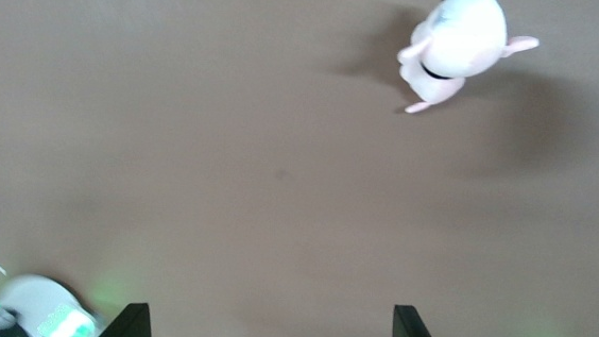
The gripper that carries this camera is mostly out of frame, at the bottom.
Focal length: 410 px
Question: How far to the side of the end effector does the toy at (460, 40) lie (millimetres)? Reply in plain English.
Answer: The left/right displacement of the toy at (460, 40) relative to the tool tip is 200 mm right.

Question: Up or down, going by the wrist camera, to point the end effector at the toy at (460, 40)? Reply in plain English.
Answer: To line up on the toy at (460, 40), the camera view shows the gripper should go up.

Question: What's the approach distance from the fingertips to the toy at (460, 40) (millimetres)? Reply in plain English.
Answer: Ignoring sideways offset, the toy at (460, 40) is ahead of the fingertips along the gripper's pointing direction by 332 mm.

